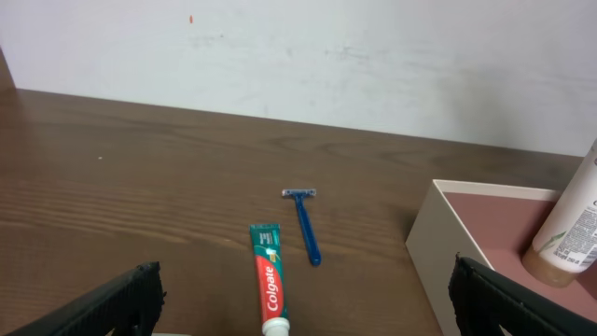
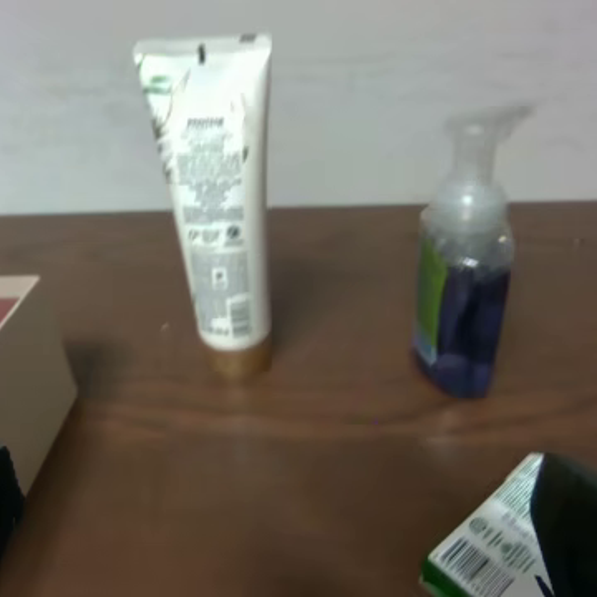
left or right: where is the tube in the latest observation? Left.
